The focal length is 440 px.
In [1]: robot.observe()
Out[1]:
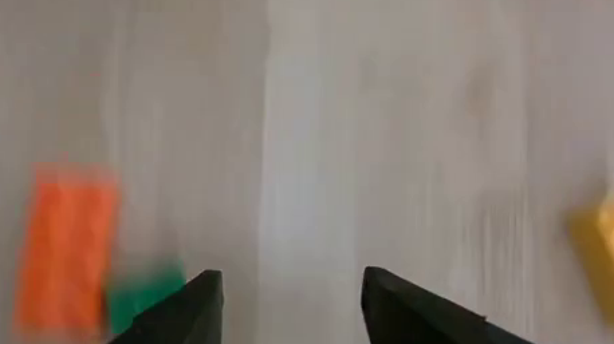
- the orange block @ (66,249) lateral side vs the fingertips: Left
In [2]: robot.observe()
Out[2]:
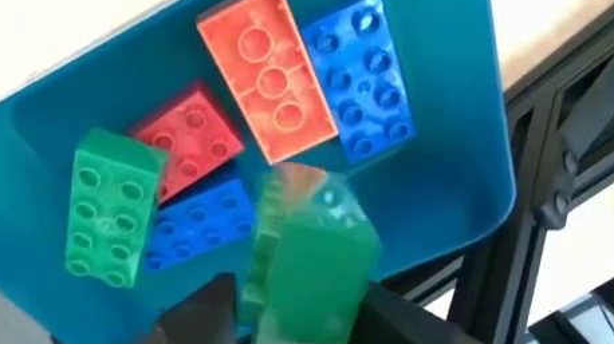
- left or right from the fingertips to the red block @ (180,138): Left
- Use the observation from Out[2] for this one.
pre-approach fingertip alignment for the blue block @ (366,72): Right: 3.4 centimetres; up: 4.7 centimetres
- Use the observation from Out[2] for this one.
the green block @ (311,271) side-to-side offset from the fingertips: Right: 0.1 centimetres
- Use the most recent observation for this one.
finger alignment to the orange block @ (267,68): Left: 0.5 centimetres; up: 4.9 centimetres
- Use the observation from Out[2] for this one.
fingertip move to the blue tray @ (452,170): Right: 7.2 centimetres; up: 0.9 centimetres; forward: 7.8 centimetres
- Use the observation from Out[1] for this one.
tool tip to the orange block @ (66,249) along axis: 5.7 centimetres
